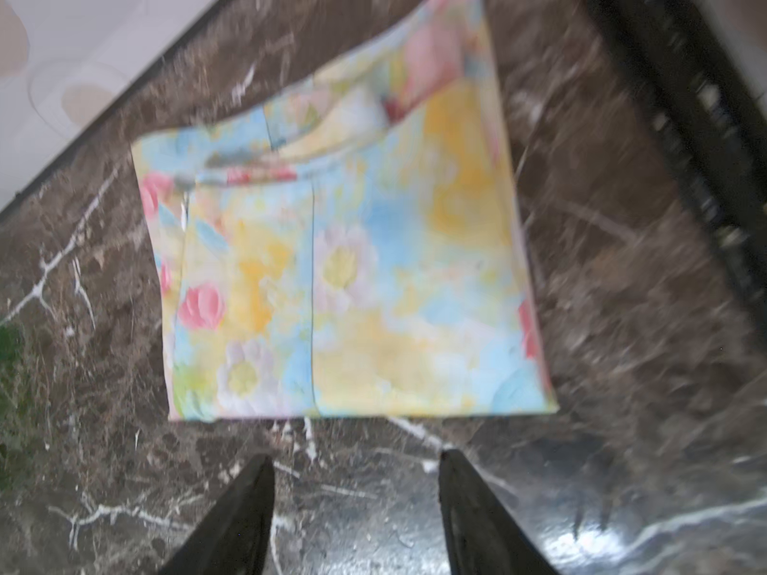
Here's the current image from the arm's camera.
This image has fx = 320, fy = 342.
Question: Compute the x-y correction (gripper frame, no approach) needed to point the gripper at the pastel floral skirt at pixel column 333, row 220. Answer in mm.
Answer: 14 mm left; 36 mm up

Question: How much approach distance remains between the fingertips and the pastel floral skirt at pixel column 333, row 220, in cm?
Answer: around 12.1 cm

